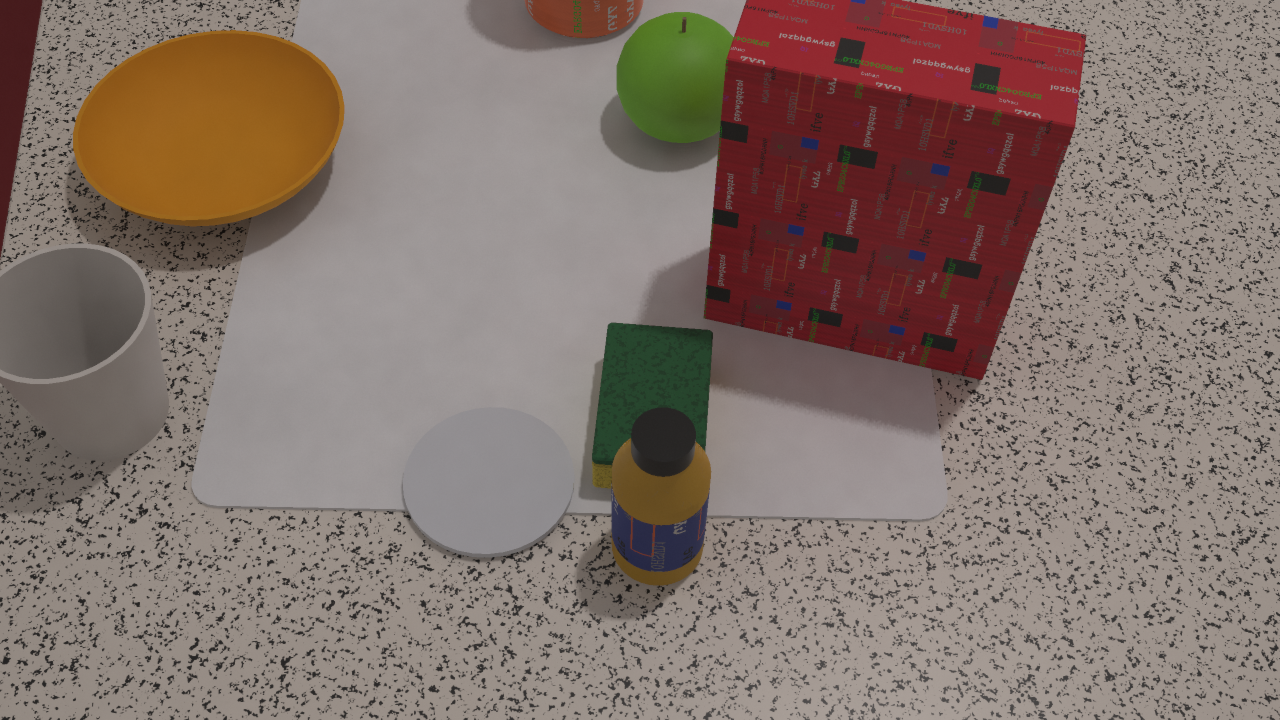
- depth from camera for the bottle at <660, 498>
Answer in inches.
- 26.3in
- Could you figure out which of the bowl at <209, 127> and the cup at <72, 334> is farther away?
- The bowl
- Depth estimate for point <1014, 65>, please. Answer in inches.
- 26.4in
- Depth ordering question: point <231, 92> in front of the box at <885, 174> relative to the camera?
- No
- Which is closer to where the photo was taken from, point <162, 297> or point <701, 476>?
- Point <701, 476>
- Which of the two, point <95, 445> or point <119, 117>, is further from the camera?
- Point <119, 117>
